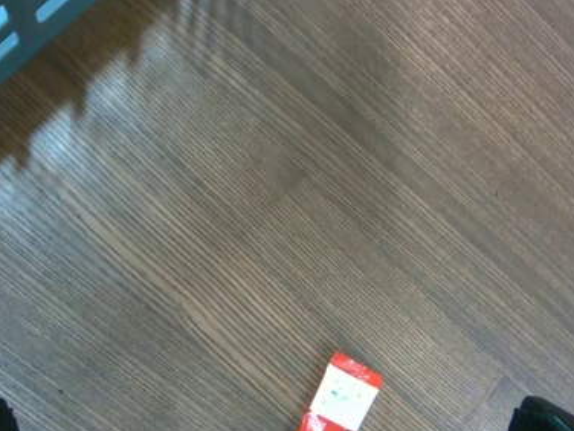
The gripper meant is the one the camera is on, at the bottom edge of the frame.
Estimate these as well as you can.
Q1. Does the red packet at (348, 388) lie left or right of the jaws?
A1. right

Q2. How far does the arm still need to advance before the fingertips are even with the red packet?
A2. about 0.130 meters

